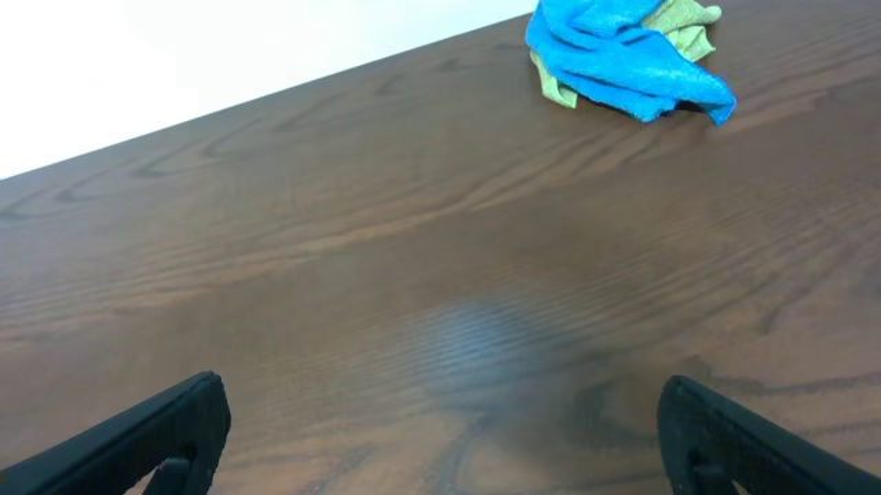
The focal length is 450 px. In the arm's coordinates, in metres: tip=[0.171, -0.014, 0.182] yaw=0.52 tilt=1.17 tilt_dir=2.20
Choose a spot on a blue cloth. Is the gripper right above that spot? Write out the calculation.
Blue cloth: at (613, 59)
Going straight down, the gripper lands: below the image
Offset right in the image ~ 0.135 m
Offset up in the image ~ 0.383 m
Image right, in the arm's axes = (cos(yaw), sin(yaw)) = (cos(0.52), sin(0.52)) = (0.868, 0.497)
Image up, in the arm's axes = (-sin(yaw), cos(yaw)) = (-0.497, 0.868)
Move = offset right * image right + offset up * image up = 0.135 * (0.868, 0.497) + 0.383 * (-0.497, 0.868) = (-0.073, 0.400) m
New position = tip + move = (0.171, -0.014) + (-0.073, 0.400) = (0.098, 0.386) m
Length of the move = sqrt((-0.073)**2 + 0.400**2) = 0.407 m
Lined up (within 0.02 m)? 0.407 >= 0.02, so no
